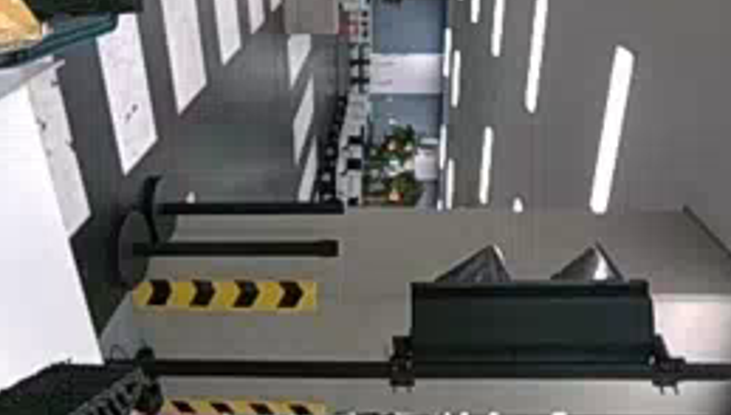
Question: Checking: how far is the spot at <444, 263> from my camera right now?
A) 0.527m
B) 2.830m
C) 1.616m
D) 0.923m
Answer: B

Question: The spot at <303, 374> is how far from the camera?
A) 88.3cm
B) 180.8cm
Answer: B

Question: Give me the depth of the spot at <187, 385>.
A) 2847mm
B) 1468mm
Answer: A

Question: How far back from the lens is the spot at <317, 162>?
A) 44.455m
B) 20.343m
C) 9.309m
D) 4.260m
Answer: C

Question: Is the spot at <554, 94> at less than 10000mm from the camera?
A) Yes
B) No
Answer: A

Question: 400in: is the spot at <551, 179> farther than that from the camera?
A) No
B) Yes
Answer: A

